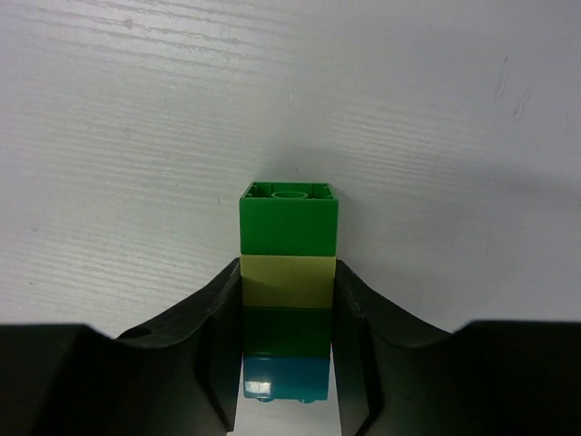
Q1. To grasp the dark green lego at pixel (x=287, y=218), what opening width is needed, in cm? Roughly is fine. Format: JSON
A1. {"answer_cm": 3}

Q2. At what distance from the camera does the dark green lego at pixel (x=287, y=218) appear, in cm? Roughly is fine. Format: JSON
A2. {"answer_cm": 11}

